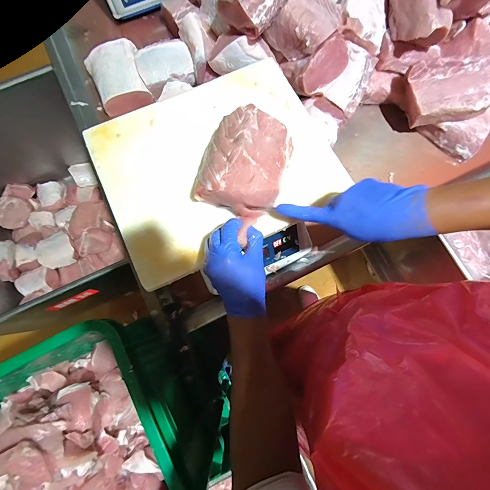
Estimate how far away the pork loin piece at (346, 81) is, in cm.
63.7
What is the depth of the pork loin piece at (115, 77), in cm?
67.6
